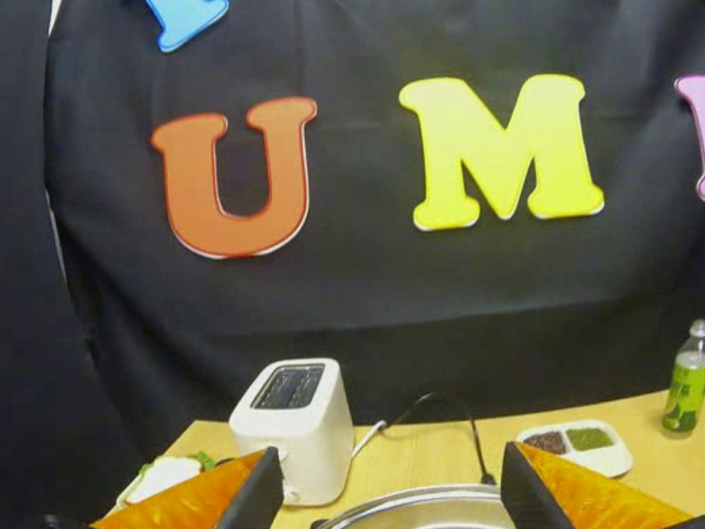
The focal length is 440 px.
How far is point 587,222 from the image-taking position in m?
0.702

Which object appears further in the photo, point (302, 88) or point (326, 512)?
point (302, 88)

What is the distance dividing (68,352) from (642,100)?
1.294 meters

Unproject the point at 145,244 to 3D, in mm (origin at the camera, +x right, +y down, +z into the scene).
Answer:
(-411, -46, 787)

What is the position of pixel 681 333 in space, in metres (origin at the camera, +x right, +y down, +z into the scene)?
(0.657, 0.159, 0.677)

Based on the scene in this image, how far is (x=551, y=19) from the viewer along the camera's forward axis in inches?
25.65

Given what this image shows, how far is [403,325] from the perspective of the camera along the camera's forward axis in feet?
2.489

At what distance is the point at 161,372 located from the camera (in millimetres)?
833

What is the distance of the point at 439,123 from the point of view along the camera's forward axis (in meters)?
0.712

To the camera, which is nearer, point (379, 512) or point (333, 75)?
point (379, 512)

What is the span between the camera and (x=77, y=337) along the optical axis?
0.781 m

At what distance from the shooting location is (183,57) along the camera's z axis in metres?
0.739

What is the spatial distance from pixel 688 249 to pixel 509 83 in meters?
0.504

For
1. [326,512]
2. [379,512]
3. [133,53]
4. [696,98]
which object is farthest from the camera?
[133,53]

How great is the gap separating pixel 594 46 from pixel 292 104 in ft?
1.976

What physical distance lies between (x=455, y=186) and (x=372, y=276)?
231mm

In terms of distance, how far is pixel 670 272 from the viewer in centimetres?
67.2

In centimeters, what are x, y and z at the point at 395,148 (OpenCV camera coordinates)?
(7.2, -23.0, 72.4)

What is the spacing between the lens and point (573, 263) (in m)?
0.713

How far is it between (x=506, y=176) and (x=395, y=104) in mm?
244

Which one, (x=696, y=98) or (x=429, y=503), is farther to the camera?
(x=696, y=98)

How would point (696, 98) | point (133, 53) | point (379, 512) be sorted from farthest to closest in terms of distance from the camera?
point (133, 53)
point (696, 98)
point (379, 512)

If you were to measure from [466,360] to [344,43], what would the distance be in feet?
2.311
